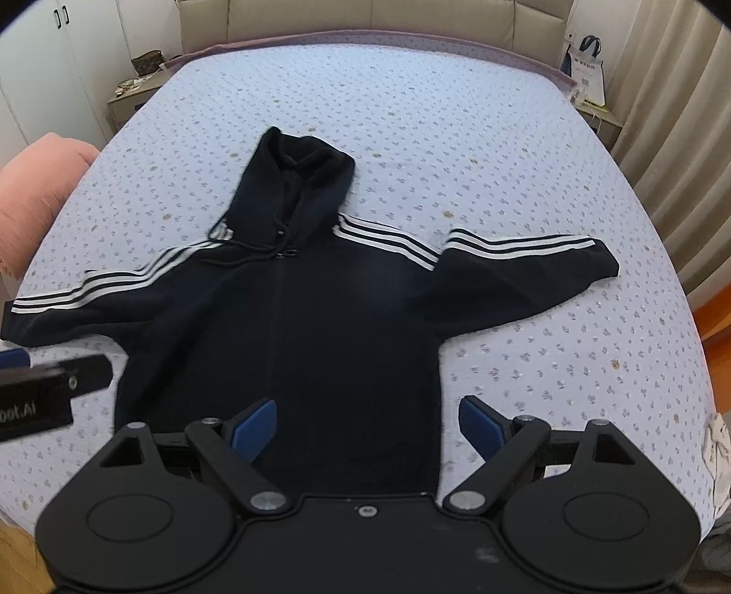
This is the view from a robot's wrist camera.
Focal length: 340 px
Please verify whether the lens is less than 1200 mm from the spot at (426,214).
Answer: yes
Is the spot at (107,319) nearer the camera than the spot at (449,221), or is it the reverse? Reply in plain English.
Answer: The spot at (107,319).
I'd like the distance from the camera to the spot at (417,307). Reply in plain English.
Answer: It's roughly 518 mm from the lens.
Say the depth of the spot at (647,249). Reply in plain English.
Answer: Around 655 mm.
